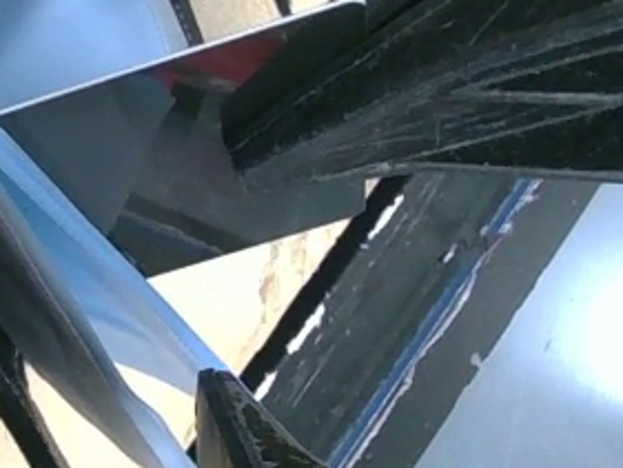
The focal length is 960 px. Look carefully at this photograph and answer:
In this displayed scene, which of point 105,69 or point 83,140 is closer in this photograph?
point 83,140

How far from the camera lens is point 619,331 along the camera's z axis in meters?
0.516

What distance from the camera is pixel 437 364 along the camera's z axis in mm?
374

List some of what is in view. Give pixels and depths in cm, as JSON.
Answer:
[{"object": "thin glossy plastic card", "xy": [185, 145], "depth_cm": 15.1}]

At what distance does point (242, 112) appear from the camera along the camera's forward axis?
147 mm

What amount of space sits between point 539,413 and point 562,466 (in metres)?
0.067

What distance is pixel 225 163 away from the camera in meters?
0.156

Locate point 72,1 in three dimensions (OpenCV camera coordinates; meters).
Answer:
(-0.049, -0.048, 0.191)

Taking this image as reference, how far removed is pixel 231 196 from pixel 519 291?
0.263m

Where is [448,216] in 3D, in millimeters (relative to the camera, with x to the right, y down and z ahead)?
(46, -6, 347)

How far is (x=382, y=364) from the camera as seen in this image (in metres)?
0.345

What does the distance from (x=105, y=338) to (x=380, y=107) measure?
5.5cm

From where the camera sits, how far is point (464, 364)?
391mm

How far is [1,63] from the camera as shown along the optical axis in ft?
0.599

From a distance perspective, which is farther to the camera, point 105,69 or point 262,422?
point 105,69

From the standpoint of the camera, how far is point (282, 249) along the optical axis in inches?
11.38

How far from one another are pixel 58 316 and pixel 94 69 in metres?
0.086

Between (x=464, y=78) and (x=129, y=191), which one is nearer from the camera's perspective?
(x=464, y=78)
